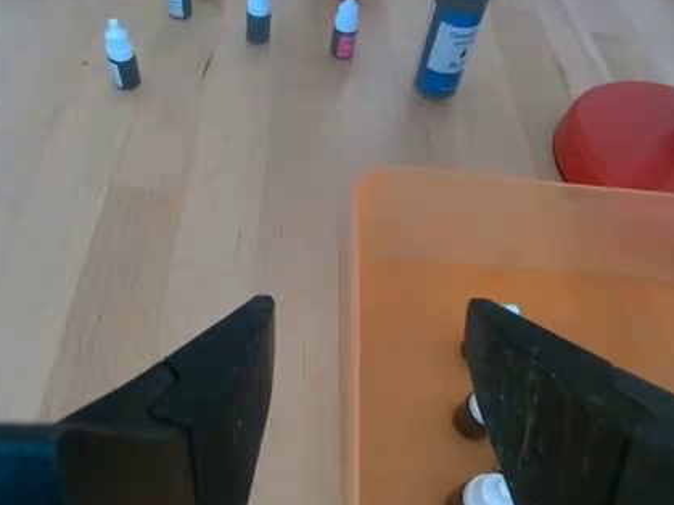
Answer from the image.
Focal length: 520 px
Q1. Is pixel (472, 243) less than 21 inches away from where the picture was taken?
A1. Yes.

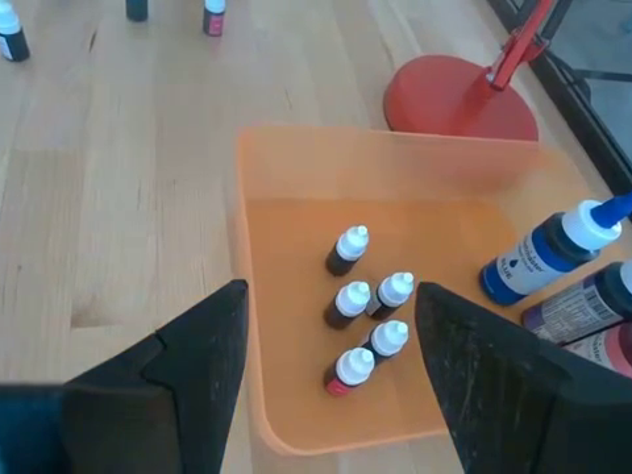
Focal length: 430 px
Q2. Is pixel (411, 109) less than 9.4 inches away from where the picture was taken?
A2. No.

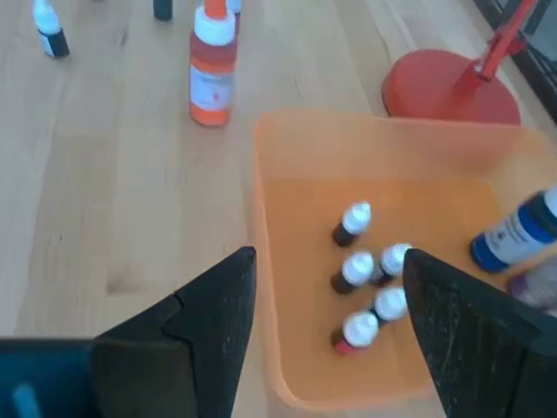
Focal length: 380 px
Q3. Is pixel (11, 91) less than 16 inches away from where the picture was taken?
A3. Yes.

